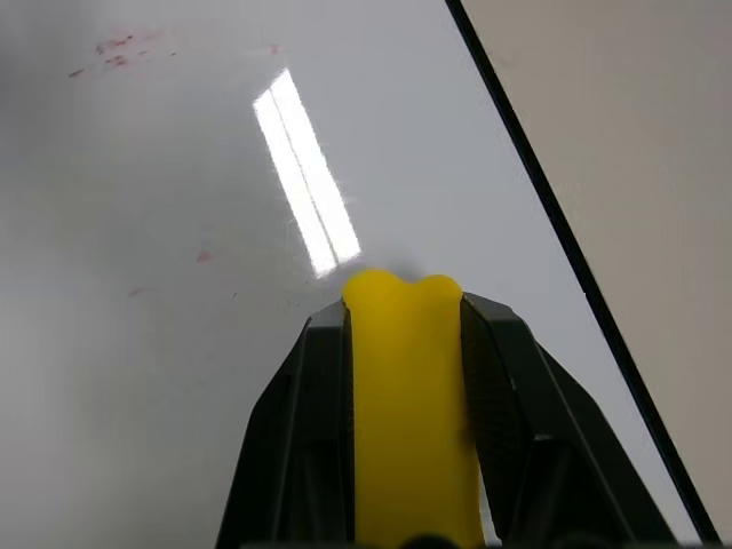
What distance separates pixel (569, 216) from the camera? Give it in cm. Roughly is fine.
Close to 12cm.
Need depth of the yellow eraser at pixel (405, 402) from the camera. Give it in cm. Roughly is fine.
About 9cm.
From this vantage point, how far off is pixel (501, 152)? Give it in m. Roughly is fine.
It's roughly 0.13m from the lens.
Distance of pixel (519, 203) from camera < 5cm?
Nope
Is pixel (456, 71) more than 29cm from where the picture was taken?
Nope
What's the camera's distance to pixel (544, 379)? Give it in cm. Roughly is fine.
The depth is 7cm.
